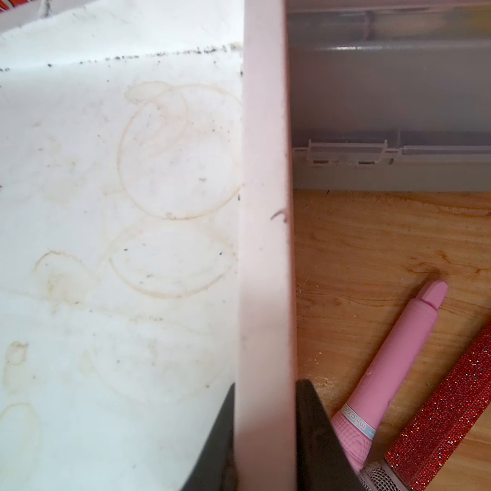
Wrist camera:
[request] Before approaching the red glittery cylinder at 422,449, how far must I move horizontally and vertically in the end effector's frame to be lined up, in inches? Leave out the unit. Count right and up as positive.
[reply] (5.6, -7.8)
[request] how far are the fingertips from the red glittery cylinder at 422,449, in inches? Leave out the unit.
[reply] 10.2
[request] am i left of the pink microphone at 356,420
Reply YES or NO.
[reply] YES
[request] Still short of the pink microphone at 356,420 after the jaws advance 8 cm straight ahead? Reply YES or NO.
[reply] YES
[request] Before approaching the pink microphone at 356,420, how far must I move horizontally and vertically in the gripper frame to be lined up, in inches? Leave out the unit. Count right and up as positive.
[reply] (3.2, -7.3)
